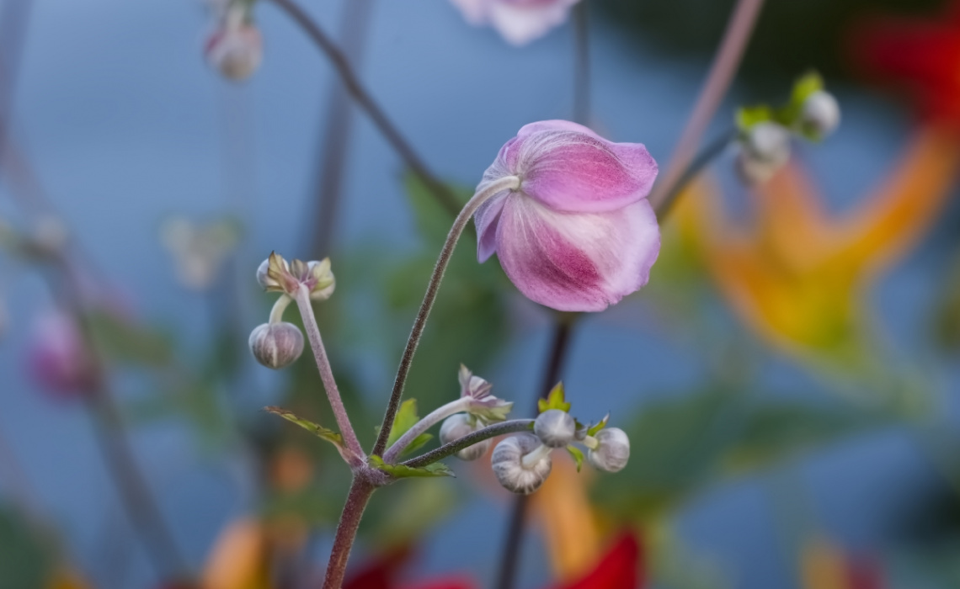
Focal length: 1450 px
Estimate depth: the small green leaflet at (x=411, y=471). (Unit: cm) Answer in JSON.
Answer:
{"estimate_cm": 25.4}
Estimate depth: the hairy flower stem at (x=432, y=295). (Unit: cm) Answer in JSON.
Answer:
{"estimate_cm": 25.8}
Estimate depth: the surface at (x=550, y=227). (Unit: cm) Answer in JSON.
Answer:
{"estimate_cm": 28.1}
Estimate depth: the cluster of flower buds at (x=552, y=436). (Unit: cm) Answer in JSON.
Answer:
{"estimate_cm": 24.8}
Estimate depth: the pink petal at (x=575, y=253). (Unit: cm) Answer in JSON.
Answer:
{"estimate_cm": 28.1}
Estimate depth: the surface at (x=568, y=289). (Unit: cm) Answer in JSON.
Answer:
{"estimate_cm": 28.1}
